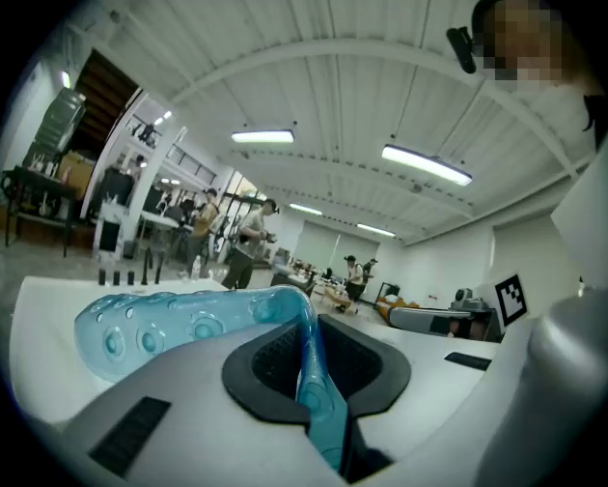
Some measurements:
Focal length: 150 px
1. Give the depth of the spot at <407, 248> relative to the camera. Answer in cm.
463 centimeters
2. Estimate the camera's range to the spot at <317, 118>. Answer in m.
1.69 meters
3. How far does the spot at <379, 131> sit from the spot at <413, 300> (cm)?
422 centimeters
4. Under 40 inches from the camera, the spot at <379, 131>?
no
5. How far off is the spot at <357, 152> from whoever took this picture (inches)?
82 inches
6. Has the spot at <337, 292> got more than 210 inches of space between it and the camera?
no
